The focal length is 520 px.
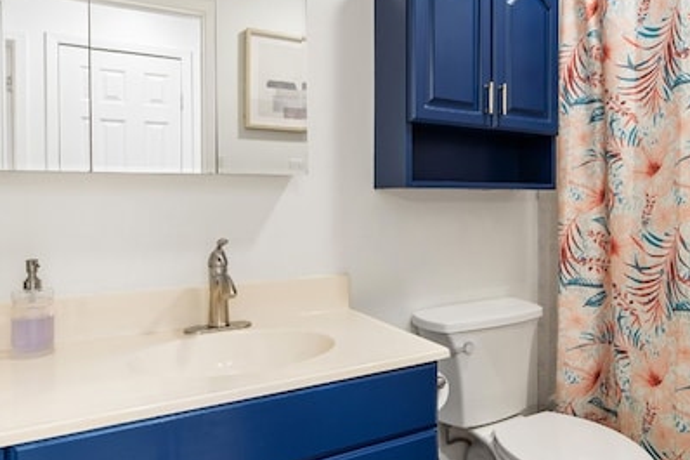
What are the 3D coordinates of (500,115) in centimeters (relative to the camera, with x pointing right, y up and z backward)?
(49, 36, -157)

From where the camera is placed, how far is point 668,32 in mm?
1371

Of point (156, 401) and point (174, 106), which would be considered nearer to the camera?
point (156, 401)

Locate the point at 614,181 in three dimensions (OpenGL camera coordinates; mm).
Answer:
(862, 155, -1543)

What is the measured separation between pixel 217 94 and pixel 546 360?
149cm

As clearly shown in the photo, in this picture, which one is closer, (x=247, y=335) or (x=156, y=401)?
(x=156, y=401)

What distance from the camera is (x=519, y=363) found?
65.7 inches

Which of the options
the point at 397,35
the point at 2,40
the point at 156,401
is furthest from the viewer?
the point at 397,35

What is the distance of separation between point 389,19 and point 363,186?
0.51 meters

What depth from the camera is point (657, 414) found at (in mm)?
1445

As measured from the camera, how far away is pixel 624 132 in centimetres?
150

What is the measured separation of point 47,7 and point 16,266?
1.91 ft

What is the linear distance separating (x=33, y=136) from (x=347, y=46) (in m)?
0.83

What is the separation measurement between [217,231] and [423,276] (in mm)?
674

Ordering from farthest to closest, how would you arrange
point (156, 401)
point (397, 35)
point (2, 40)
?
point (397, 35) > point (2, 40) > point (156, 401)

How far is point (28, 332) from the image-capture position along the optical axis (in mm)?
1223

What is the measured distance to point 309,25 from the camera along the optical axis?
1520mm

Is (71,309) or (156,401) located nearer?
(156,401)

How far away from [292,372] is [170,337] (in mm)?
448

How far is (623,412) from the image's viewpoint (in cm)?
155

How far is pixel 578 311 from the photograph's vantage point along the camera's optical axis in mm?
1664

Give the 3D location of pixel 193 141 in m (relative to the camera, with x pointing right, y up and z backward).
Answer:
(-0.37, 0.23, -1.38)

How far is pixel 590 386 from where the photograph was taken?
1.68 meters
